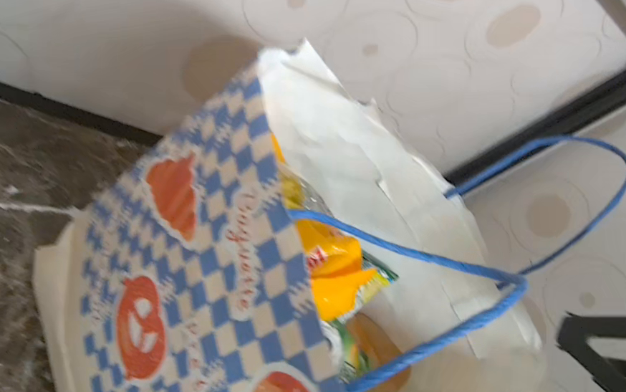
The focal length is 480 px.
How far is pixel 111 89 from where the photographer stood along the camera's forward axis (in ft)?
1.624

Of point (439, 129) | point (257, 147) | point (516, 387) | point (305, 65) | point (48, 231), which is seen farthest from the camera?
point (439, 129)

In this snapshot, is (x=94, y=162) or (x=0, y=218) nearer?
(x=0, y=218)

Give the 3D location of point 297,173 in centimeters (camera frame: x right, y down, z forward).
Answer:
(-1.4, -1.8, 39.2)

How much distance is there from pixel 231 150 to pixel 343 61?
1.069 ft

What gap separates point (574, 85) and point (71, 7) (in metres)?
0.615

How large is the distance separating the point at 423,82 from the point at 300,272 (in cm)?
44.6

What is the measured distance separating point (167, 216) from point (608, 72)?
621 millimetres

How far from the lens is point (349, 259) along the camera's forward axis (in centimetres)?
33.2

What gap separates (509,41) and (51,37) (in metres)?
0.489

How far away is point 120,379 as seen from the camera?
0.892 ft

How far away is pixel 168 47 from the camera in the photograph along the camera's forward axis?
46.8 cm

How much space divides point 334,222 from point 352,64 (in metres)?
0.265

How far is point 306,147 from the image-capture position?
0.391 metres

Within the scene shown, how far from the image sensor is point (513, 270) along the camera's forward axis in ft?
2.382

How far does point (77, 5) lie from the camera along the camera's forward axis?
403mm

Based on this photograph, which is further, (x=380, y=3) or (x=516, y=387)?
(x=380, y=3)

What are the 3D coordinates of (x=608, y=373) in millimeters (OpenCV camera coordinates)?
(149, 83, 266)

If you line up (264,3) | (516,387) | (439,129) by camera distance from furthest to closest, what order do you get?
(439,129), (264,3), (516,387)

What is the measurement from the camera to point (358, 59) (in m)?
0.537

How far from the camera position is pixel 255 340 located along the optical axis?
21.3 cm

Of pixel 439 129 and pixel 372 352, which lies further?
pixel 439 129

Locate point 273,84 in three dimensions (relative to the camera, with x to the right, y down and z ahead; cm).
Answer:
(-2.6, -6.8, 30.7)
